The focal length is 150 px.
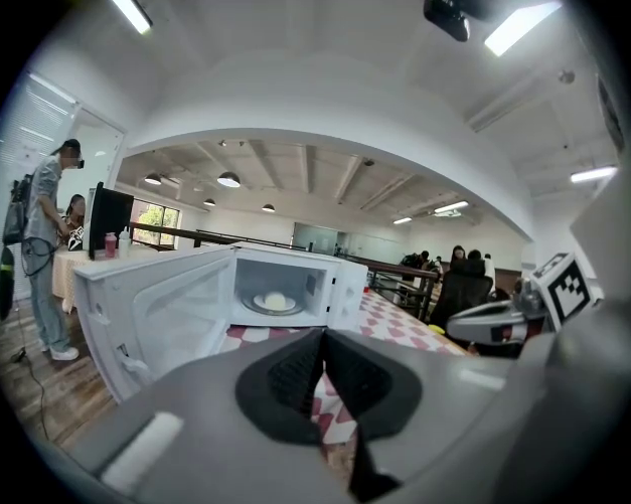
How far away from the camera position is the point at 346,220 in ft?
17.74

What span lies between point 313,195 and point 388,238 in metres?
3.28

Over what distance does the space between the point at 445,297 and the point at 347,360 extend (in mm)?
1754

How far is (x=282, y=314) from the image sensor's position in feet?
1.60

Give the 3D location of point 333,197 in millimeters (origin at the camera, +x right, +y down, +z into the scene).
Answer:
(656, -1987, 5332)

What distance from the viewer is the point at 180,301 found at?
0.17 meters

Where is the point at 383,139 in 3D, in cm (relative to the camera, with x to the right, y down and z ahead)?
(73.7, -123.1, 134.4)

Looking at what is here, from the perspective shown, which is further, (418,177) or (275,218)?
(275,218)

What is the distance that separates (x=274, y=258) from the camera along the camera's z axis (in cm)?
44.3

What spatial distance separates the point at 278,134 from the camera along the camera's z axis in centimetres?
135.6

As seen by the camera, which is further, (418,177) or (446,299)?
(418,177)

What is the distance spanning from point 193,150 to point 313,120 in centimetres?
385.3

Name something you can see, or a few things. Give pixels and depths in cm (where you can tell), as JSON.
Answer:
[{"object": "person", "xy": [39, 260]}, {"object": "dish", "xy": [260, 301], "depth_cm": 53.0}]

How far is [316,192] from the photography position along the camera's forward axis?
17.429ft

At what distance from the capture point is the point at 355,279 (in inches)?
19.93

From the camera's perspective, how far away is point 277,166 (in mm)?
4553

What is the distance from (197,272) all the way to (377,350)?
259mm

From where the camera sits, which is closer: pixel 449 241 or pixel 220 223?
pixel 449 241
